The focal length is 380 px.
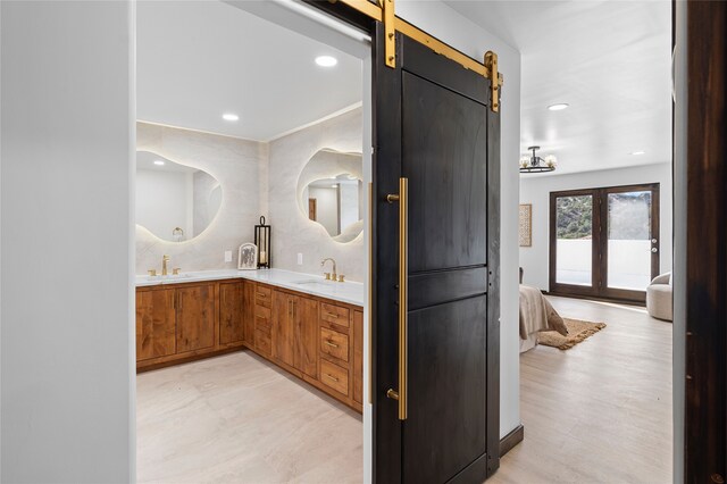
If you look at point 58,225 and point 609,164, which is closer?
point 58,225

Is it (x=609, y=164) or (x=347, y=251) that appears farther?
(x=609, y=164)

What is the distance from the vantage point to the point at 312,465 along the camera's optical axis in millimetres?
2285

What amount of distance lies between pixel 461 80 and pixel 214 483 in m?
2.51

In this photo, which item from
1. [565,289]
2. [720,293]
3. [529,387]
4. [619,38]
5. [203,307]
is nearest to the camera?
[720,293]

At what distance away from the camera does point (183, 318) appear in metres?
3.94

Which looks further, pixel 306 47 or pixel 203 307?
pixel 203 307

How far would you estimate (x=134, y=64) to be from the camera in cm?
104

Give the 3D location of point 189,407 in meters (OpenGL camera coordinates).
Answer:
(-1.38, -1.31, -3.01)

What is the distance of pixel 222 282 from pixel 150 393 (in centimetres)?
129

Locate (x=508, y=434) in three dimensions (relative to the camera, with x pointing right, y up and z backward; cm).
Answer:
(92, -122, -242)

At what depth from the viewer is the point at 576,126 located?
4465 millimetres

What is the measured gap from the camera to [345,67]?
2.79 meters

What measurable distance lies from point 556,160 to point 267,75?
5031 millimetres

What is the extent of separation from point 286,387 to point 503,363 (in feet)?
6.37

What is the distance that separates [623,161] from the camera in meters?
6.69

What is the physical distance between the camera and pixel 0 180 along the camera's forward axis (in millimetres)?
859

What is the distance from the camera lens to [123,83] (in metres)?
1.00

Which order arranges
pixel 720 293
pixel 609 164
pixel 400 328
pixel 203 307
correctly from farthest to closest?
pixel 609 164 > pixel 203 307 > pixel 400 328 > pixel 720 293

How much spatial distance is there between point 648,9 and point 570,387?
2.92m

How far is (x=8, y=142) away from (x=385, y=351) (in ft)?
4.14

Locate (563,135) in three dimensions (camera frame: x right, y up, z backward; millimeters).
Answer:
(2580, 1367, -4895)

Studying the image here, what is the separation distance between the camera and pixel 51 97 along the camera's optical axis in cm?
91
